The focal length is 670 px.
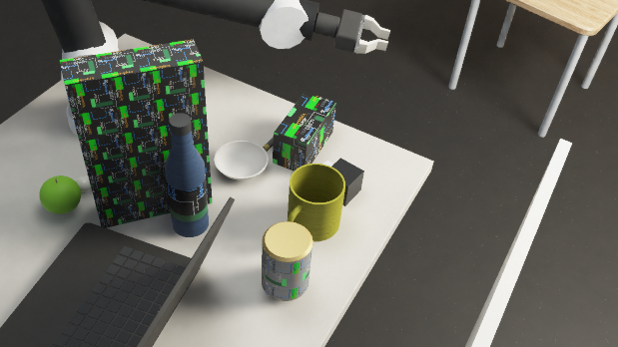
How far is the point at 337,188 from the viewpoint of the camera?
3.670 ft

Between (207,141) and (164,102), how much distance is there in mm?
109

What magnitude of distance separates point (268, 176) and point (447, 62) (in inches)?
64.68

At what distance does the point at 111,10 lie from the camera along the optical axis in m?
2.758

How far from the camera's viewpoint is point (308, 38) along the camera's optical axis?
129.1 centimetres

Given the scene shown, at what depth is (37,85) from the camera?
2.410m

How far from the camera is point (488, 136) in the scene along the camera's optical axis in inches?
93.47

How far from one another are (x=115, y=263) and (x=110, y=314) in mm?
91

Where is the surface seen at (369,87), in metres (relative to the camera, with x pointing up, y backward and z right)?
(0.324, -2.522, 0.230)

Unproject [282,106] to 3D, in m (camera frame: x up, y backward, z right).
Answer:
(0.135, -1.348, -0.053)

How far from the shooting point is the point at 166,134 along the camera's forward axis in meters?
1.012

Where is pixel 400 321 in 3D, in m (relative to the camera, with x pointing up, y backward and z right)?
(-0.405, -1.827, 0.251)

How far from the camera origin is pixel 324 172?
3.664 ft

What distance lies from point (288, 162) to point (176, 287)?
17.56 inches

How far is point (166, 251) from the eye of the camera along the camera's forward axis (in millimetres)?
1069

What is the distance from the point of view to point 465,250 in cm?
201.0
